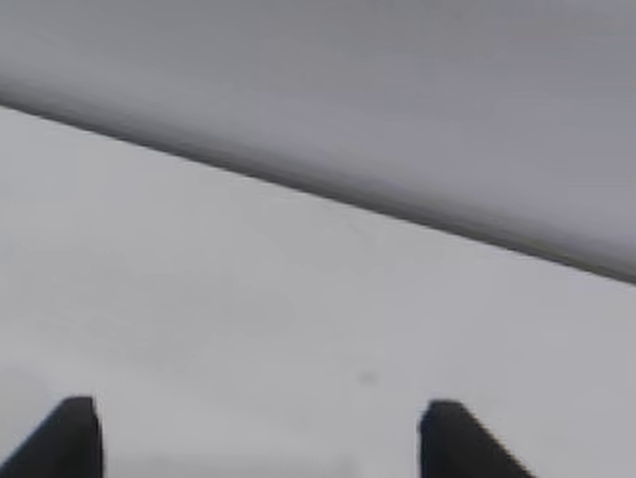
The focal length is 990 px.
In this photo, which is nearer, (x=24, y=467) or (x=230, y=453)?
(x=24, y=467)

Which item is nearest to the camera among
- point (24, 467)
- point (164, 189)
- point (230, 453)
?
point (24, 467)

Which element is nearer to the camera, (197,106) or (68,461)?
(68,461)

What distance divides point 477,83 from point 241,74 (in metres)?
0.078

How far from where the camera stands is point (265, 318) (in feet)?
0.925

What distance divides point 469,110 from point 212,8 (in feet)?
0.289

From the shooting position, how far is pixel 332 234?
12.00 inches

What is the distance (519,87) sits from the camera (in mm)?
306

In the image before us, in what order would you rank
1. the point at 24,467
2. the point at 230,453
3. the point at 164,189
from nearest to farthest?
the point at 24,467, the point at 230,453, the point at 164,189

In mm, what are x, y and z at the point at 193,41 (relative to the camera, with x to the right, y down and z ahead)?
(-41, -65, 321)

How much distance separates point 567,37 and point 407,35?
0.046 m

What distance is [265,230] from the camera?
0.993ft

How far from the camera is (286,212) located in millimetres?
310

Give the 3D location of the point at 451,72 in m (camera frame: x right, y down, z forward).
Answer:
(0.041, -0.052, 0.307)

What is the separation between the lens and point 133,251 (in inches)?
11.46

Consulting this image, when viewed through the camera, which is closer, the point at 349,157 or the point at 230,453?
the point at 230,453

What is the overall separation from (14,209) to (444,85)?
138 millimetres

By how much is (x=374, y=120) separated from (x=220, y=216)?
0.216 feet

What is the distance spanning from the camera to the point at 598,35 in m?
0.284

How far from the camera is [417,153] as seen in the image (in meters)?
0.340

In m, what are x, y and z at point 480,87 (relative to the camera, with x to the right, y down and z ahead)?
(0.051, -0.047, 0.310)

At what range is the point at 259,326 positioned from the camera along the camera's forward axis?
0.280 m

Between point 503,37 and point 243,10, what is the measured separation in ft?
0.261
